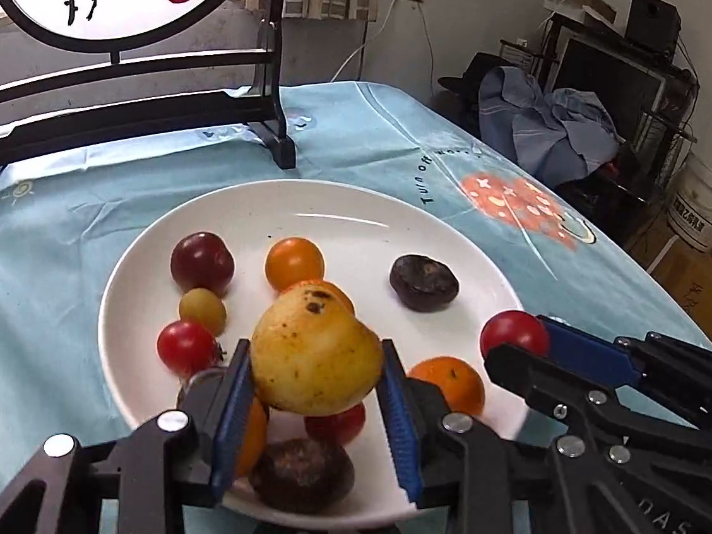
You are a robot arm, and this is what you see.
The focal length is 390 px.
**Question:** Which is it for the white plate at 361,229 to reach the yellowish fruit at 315,360: farther from the camera, or closer to it?
**Answer:** closer

**Question:** When the yellowish fruit at 315,360 is moved to the dark wrinkled fruit at 424,283, does it go right or left in the photo?
**Answer:** right

**Question:** The location of the white plate at 361,229: how do I move the dark wrinkled fruit at 424,283 there, using the camera's left/right, up/down and forward/back? Give it in inches.
**Answer:** left: 1.4, up: 1.5, forward: 2.4

